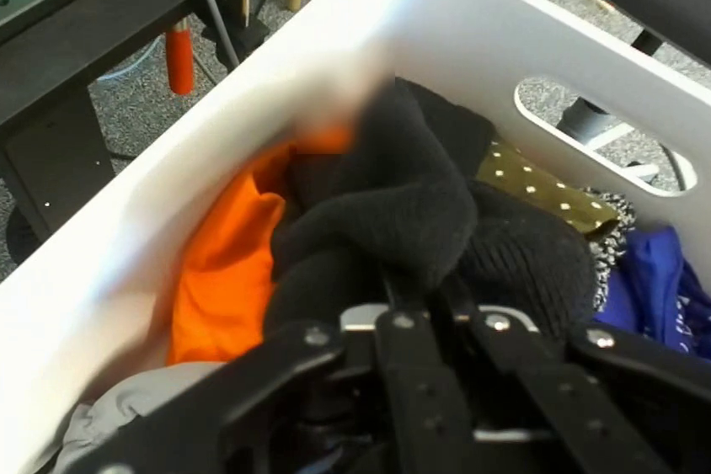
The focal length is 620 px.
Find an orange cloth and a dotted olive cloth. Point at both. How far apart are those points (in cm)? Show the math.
Orange cloth: at (224, 267), depth ≈ 31.5 cm
Dotted olive cloth: at (536, 187), depth ≈ 31.3 cm
Offset across the image ≈ 16.3 cm
Depth offset = 31.5 - 31.3 = 0.2 cm
Distance = √(offset across the image² + depth offset²) = √(16.3² + 0.2²) = 16.3 cm
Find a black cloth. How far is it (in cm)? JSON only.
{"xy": [385, 225], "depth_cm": 15.4}
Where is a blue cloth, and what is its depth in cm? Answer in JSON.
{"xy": [660, 284], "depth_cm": 32.4}
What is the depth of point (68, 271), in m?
0.23
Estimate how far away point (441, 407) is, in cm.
9.3
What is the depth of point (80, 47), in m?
0.35
